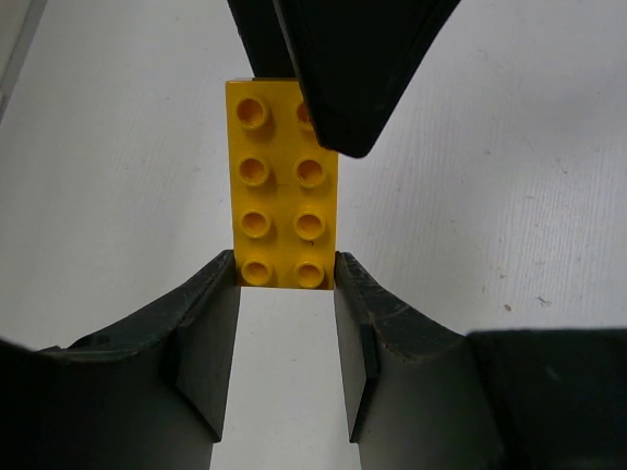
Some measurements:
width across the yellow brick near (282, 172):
3.1 centimetres
